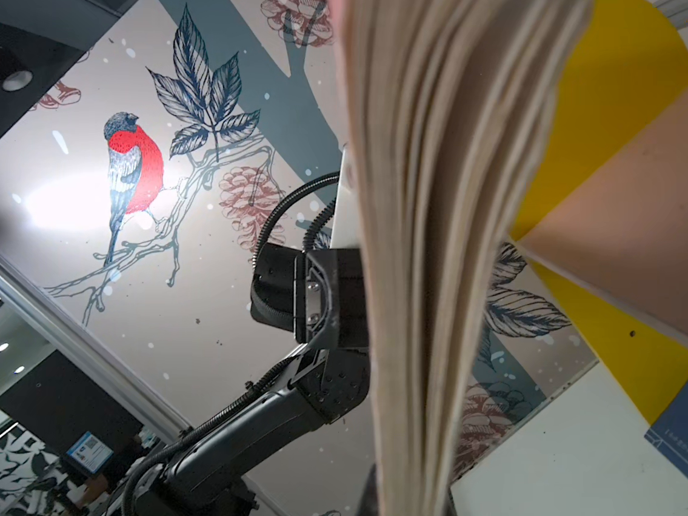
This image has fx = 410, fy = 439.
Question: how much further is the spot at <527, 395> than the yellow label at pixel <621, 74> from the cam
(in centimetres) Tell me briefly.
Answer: The spot at <527, 395> is 50 centimeters farther back.

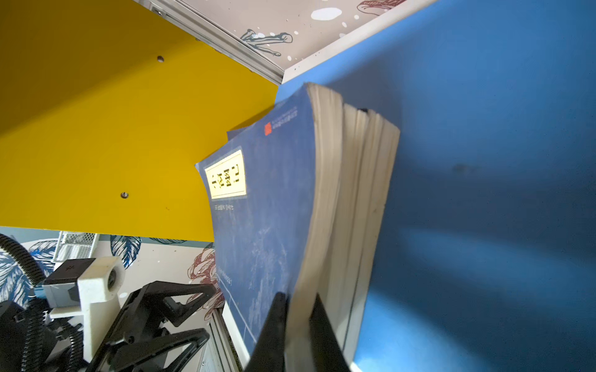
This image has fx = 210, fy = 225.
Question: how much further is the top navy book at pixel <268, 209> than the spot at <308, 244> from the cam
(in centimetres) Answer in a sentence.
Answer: The top navy book at pixel <268, 209> is 4 centimeters farther back.

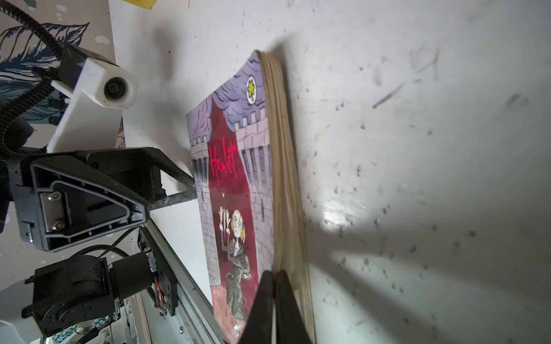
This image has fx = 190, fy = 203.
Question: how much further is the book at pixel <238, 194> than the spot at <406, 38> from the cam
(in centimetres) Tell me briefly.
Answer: The book at pixel <238, 194> is 7 centimeters farther back.

